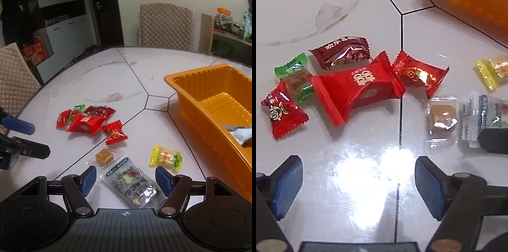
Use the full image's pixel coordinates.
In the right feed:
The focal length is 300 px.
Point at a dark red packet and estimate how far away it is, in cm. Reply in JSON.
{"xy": [341, 52], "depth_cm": 25.4}
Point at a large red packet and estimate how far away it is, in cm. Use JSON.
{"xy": [355, 90], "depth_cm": 22.0}
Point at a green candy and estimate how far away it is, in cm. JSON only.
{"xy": [295, 76], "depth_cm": 23.8}
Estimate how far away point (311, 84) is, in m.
0.23
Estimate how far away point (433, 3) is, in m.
0.32
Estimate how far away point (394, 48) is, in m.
0.28
